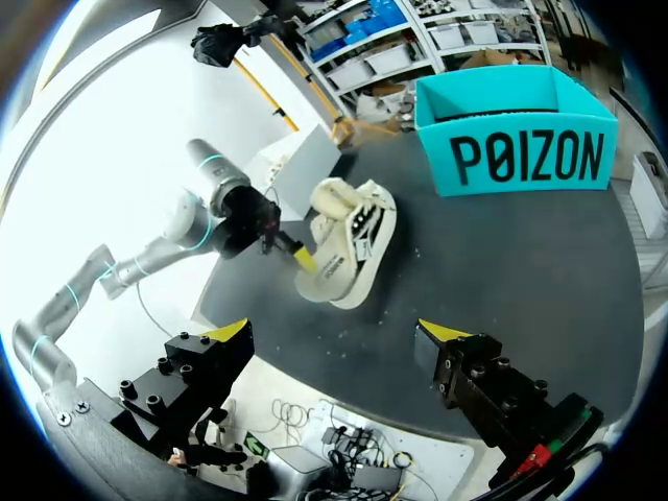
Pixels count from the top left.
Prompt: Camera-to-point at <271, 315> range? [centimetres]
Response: 47

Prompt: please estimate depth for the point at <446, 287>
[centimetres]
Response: 29

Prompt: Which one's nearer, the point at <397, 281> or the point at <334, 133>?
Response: point at <397, 281>

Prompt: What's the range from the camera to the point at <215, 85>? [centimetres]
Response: 134

